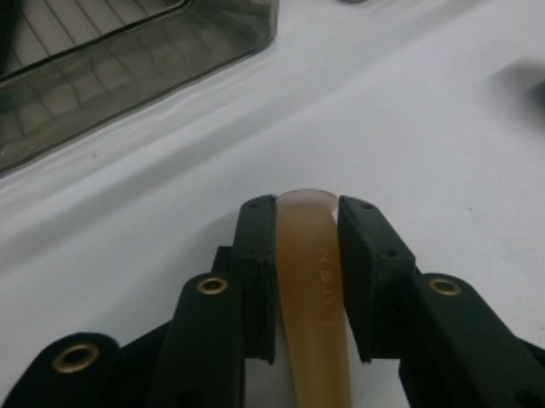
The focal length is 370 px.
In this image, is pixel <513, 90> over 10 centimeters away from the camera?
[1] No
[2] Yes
2
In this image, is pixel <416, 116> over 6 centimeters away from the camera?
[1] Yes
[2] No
1
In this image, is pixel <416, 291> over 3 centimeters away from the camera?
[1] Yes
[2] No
1
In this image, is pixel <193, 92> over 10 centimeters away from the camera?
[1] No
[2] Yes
2
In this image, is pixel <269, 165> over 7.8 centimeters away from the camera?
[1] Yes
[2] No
1
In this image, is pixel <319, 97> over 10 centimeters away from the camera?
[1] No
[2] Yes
2
